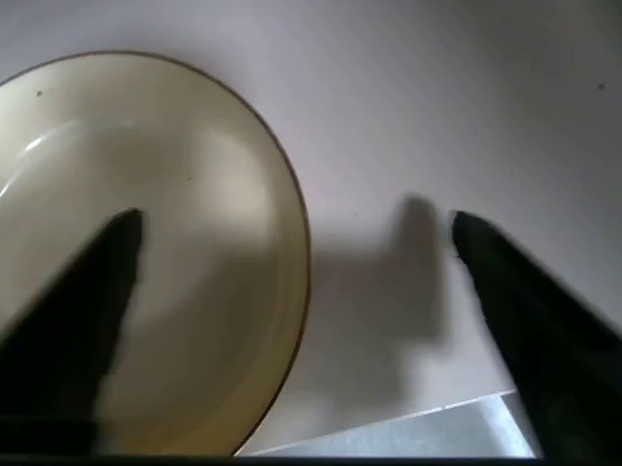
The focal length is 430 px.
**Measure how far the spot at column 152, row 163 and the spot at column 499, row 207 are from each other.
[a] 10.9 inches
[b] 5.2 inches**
[b] 5.2 inches

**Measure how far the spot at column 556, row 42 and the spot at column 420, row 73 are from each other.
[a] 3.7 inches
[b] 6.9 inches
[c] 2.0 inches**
[c] 2.0 inches

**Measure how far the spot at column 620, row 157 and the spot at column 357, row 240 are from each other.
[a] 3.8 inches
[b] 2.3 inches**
[a] 3.8 inches

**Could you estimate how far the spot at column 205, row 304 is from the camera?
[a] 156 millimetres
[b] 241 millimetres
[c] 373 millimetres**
[a] 156 millimetres

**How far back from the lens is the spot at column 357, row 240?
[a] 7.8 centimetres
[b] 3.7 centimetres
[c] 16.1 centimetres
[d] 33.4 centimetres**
[c] 16.1 centimetres

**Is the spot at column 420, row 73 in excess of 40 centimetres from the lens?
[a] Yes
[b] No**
[b] No

